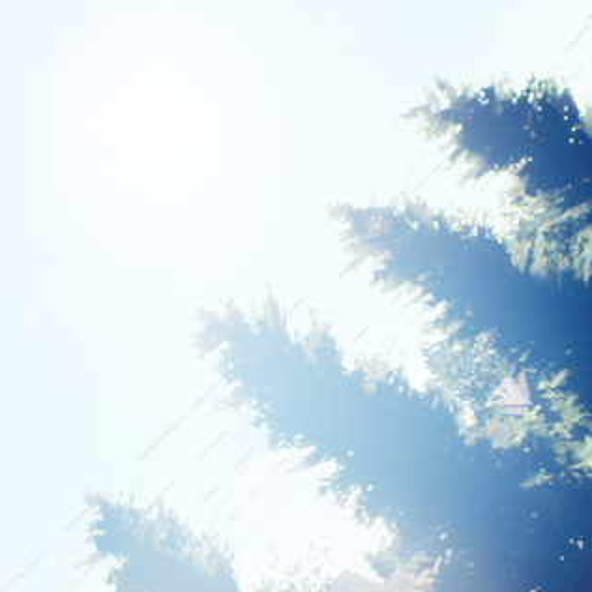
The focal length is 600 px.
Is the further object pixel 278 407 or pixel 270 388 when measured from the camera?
pixel 270 388

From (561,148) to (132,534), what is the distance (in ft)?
52.4

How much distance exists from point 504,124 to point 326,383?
11.4 m

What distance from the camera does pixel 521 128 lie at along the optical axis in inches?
818

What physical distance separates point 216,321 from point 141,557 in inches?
257

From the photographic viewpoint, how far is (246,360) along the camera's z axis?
15.1 meters

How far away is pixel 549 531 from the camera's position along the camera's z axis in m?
11.5

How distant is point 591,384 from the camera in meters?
16.2

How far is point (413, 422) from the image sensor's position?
1443cm

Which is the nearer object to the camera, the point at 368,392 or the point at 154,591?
the point at 154,591

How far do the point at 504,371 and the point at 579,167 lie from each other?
766 centimetres

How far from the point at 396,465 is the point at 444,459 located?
103 cm

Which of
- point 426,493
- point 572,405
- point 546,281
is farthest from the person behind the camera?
point 546,281

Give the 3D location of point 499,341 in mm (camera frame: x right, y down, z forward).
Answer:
(5211, 1412, 16918)

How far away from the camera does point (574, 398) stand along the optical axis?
16.2 m

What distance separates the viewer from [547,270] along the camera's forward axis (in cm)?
1756

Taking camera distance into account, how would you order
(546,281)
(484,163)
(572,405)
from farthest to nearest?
(484,163) > (546,281) > (572,405)

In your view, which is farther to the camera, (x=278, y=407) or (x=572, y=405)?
(x=572, y=405)

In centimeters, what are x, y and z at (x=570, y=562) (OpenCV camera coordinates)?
(480, 485, 1094)

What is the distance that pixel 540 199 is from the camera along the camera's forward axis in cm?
2057

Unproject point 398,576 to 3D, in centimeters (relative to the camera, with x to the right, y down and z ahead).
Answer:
(564, 1605, 3318)

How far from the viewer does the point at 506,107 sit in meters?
20.3

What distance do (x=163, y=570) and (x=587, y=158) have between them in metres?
15.6
